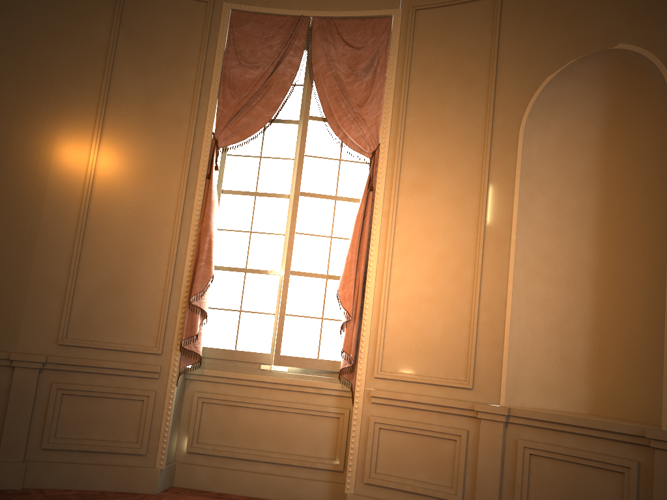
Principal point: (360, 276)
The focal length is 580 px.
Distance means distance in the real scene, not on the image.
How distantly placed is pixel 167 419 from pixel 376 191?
7.34ft

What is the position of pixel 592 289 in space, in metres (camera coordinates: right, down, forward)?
(1.54, 0.08, 3.82)

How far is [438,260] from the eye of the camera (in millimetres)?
3997

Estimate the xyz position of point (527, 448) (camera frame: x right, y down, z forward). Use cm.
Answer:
(100, 103, 346)

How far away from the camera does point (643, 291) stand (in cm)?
357

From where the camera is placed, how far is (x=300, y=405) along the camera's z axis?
432cm

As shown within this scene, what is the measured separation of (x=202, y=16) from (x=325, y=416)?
326 cm

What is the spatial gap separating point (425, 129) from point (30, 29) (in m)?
2.93

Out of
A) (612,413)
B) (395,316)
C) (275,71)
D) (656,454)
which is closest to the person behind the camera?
(656,454)

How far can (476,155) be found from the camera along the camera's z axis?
4.00 m

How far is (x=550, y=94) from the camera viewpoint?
153 inches

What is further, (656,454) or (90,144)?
(90,144)

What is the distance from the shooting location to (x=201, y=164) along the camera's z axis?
4.41m

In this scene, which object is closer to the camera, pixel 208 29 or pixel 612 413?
pixel 612 413

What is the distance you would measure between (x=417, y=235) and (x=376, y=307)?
59 centimetres

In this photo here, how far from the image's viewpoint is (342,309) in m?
4.39

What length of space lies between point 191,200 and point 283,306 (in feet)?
3.50

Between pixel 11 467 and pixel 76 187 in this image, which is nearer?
pixel 11 467

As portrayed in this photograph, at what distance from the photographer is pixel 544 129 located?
397 centimetres

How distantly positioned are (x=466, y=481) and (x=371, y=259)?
1621 mm

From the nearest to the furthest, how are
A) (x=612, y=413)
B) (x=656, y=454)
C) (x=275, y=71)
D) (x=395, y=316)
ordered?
(x=656, y=454)
(x=612, y=413)
(x=395, y=316)
(x=275, y=71)

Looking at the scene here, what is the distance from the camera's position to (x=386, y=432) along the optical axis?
3941mm

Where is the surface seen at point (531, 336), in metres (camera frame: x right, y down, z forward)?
(1.12, 0.40, 3.79)
